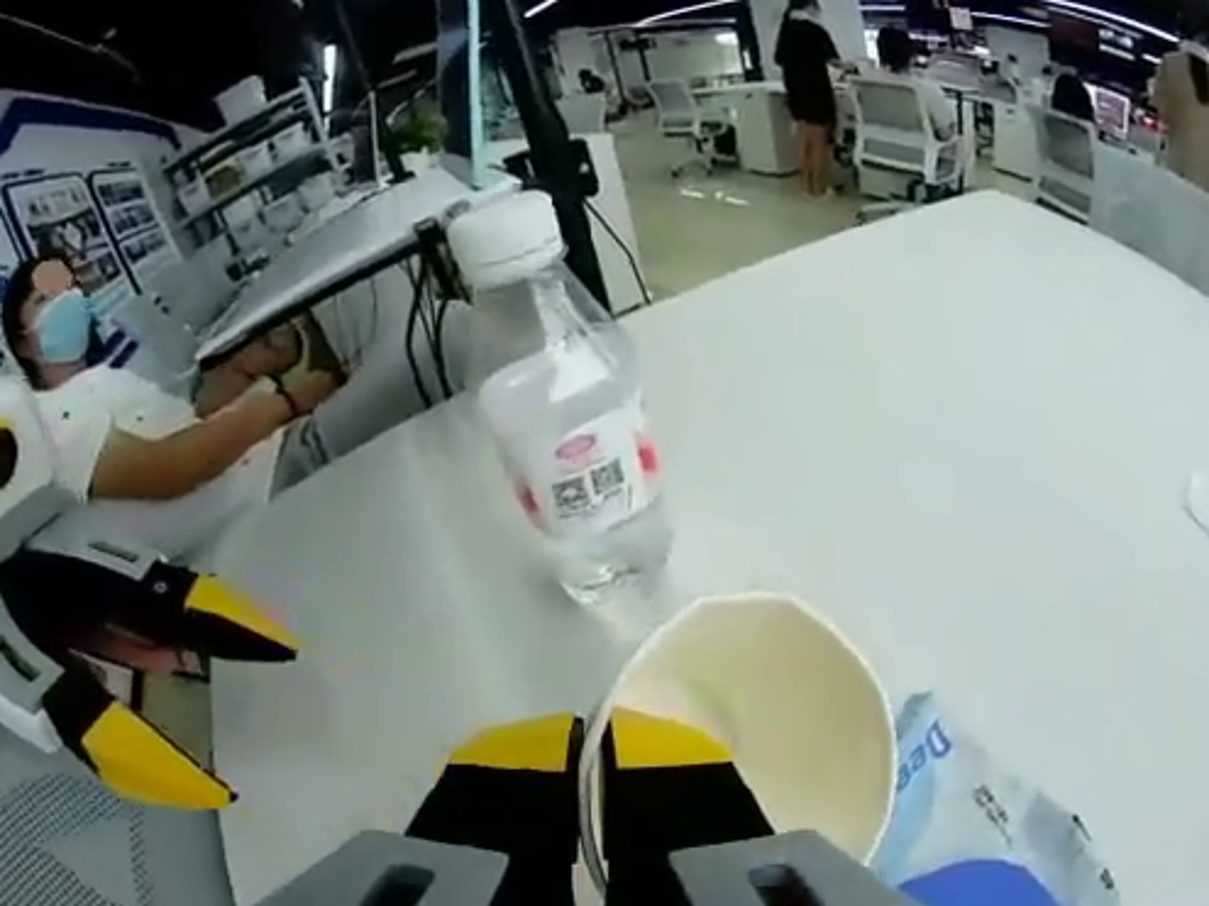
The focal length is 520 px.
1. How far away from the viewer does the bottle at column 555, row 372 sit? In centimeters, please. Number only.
14.7
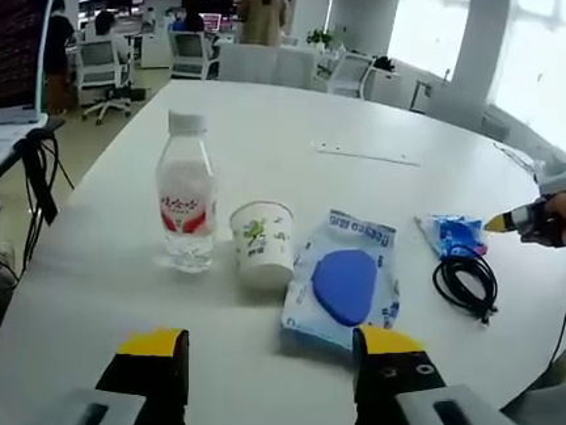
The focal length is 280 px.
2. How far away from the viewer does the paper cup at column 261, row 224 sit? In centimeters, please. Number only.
28.2
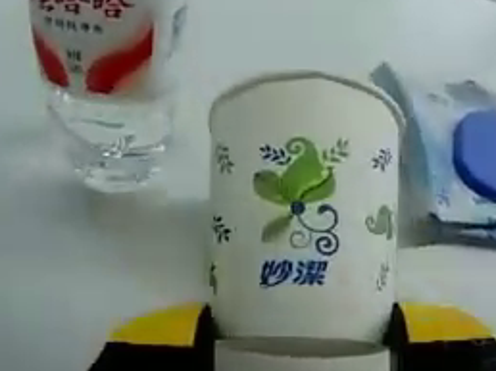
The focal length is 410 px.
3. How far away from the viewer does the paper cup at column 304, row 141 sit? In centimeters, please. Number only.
10.9
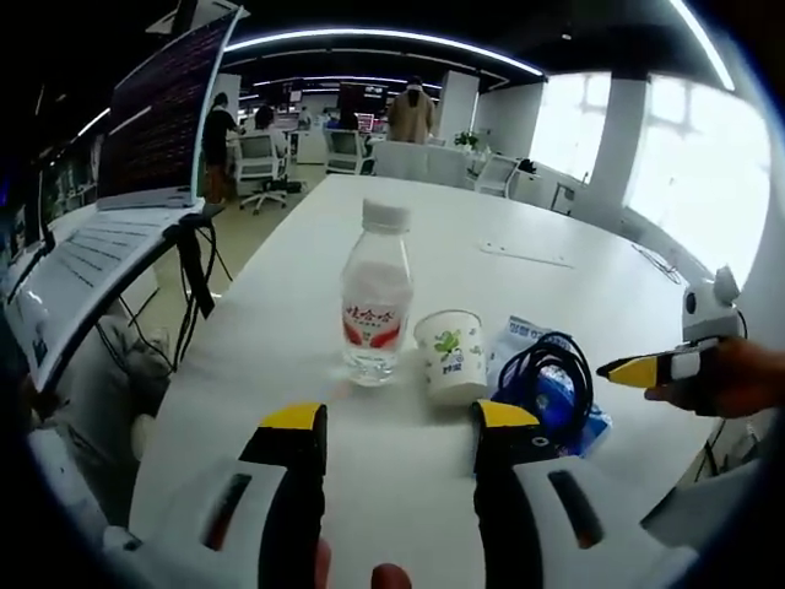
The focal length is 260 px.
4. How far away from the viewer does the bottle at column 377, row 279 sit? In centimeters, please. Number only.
16.9
